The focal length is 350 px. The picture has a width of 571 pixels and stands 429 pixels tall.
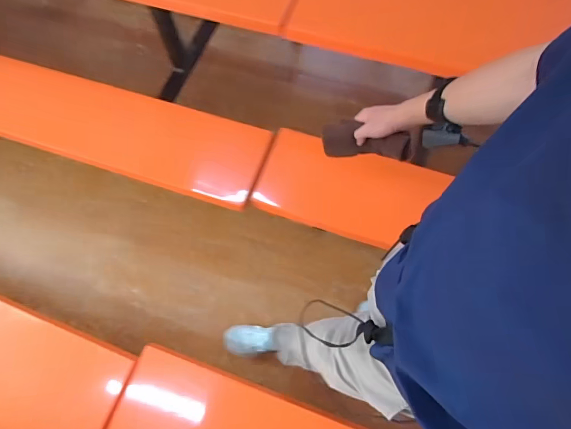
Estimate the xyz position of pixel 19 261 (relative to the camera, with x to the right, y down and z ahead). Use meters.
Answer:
(-1.128, 0.200, 1.501)

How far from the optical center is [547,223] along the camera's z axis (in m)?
0.275

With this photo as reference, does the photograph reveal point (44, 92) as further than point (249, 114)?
No

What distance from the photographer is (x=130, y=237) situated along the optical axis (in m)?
1.612

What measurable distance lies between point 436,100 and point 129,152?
0.978 metres

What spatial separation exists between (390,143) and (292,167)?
52.7 cm

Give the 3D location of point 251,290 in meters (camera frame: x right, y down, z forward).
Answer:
(-0.144, 0.317, 1.486)

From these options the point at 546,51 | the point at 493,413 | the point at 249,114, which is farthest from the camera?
the point at 249,114

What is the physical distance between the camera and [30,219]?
1706mm

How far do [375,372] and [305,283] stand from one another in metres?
0.901

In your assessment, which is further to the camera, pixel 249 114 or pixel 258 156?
pixel 249 114

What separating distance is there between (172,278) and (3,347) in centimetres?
61.9

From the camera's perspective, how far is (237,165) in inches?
47.46

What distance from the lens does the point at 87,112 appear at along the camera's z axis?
1.180 m

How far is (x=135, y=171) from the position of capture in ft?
3.946

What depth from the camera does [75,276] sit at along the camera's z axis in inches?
60.10

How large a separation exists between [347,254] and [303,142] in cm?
58.8

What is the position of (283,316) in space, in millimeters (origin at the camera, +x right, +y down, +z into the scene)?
(-7, 416, 1441)

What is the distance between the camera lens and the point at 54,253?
5.107 feet

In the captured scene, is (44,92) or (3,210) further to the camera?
(3,210)

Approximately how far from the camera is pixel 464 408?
1.213 ft

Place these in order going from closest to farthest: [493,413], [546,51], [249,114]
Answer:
[493,413]
[546,51]
[249,114]

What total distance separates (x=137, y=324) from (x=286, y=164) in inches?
35.21
